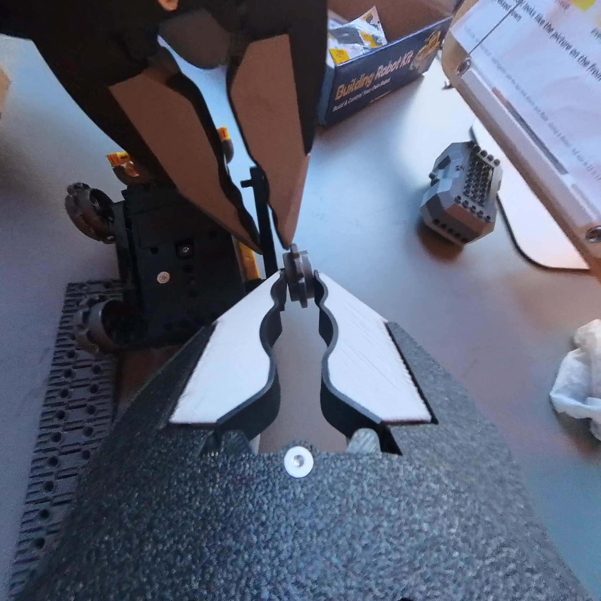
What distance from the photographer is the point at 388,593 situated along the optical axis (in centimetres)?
3.7

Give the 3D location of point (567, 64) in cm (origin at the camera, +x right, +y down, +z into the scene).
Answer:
(20.3, -18.1, 19.2)

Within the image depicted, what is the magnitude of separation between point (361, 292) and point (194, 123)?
16.3 centimetres

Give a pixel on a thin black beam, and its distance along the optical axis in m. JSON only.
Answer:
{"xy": [263, 227], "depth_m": 0.156}

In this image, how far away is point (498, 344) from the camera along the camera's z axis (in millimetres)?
214

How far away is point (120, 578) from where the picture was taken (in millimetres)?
38

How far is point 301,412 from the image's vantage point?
17.5 cm

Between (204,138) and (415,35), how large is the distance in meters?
0.33

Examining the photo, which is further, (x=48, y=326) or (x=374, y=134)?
(x=374, y=134)

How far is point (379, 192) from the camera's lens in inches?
10.43

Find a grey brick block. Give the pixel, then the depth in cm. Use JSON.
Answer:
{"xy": [461, 201], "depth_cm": 21.5}

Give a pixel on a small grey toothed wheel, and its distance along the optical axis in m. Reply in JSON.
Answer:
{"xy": [296, 281], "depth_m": 0.139}

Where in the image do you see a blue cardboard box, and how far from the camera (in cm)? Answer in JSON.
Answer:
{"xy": [374, 74], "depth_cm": 27.6}

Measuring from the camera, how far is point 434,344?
0.21m

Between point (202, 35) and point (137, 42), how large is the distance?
27 millimetres

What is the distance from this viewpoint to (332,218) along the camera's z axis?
0.801 ft

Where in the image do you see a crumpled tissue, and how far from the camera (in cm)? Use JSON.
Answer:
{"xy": [582, 374], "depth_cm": 20.3}

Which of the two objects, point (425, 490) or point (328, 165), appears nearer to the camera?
point (425, 490)

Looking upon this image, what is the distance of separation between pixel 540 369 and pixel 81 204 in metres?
0.35

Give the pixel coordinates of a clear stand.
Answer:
[536,81]

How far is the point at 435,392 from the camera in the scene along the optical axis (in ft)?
0.23

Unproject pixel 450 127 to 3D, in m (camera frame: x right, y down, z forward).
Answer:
(0.192, -0.223, 0.324)
